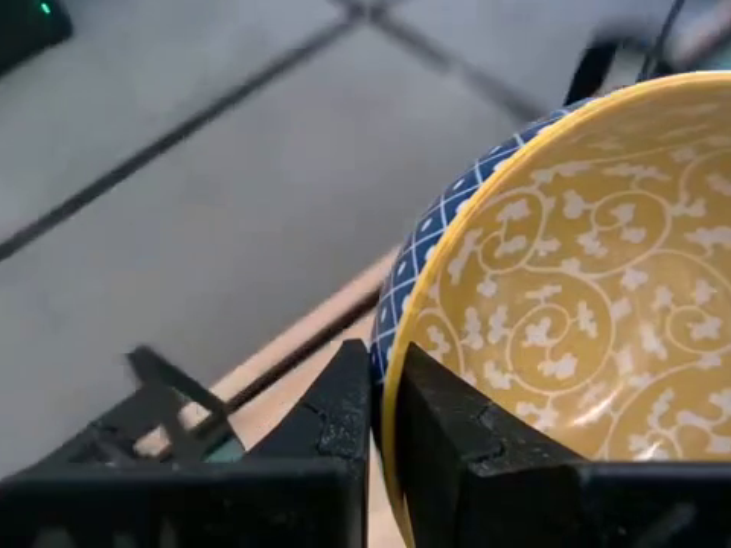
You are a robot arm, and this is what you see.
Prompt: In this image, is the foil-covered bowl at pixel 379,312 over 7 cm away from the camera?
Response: not in the image

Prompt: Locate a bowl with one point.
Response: 605,305

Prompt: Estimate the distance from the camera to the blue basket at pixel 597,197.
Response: no blue basket visible

